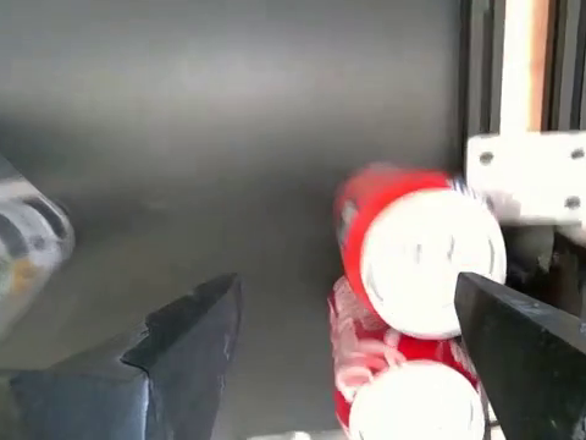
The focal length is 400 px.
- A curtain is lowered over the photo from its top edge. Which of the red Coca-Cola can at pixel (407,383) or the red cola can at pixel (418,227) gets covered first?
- The red cola can.
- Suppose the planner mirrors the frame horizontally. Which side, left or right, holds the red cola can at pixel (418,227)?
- Left.
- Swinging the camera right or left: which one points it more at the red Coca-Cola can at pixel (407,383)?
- Right.
